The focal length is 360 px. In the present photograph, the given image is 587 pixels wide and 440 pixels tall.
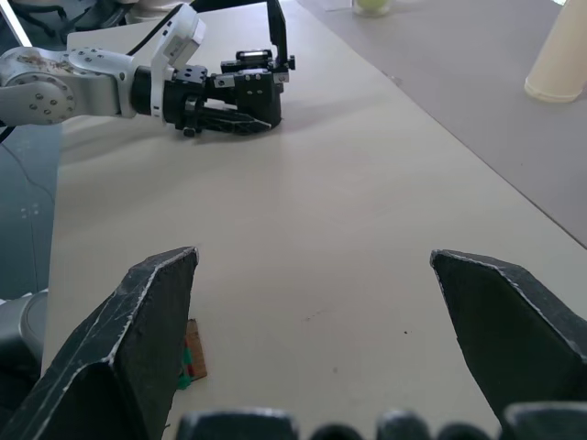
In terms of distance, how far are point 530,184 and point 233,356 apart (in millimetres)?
296

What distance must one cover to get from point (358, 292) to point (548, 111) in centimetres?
33.4

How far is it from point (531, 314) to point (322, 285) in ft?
0.646

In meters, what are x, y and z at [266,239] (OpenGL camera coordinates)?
(-0.021, -0.017, -0.290)

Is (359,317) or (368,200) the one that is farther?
(368,200)

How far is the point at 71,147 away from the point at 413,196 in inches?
13.99

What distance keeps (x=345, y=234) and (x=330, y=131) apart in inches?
5.63

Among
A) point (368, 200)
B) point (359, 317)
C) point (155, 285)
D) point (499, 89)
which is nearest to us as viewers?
point (155, 285)

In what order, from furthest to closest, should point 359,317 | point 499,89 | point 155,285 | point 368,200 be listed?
point 499,89, point 368,200, point 359,317, point 155,285

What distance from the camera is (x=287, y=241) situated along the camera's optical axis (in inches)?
11.35

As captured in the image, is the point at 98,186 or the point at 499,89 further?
the point at 499,89

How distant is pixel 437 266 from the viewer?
10.1 centimetres

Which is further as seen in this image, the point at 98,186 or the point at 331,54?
the point at 331,54

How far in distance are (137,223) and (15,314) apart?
0.191 m

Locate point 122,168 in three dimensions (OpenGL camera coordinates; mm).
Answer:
(-170, 50, -358)

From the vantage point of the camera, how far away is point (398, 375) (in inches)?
8.32

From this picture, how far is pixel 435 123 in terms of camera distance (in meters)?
0.390

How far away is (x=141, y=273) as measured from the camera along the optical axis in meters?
0.075

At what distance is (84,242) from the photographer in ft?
0.970

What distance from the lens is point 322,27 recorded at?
58.0cm

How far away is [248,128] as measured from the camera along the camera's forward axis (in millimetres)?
382

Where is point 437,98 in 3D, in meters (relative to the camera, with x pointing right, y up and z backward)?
(0.171, 0.141, -0.423)

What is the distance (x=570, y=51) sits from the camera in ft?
1.252
